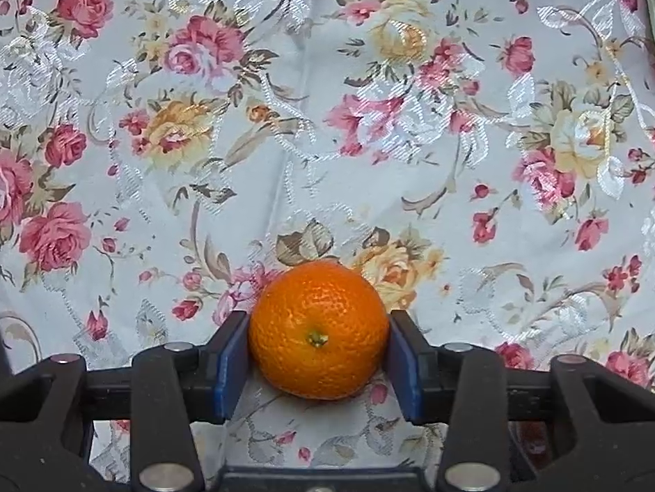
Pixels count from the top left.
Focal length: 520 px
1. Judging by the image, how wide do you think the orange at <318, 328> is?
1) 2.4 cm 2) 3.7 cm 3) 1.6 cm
2
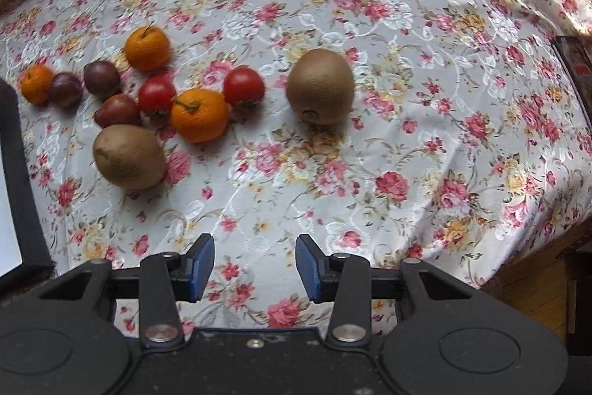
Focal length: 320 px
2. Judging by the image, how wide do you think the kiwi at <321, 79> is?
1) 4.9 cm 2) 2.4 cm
1
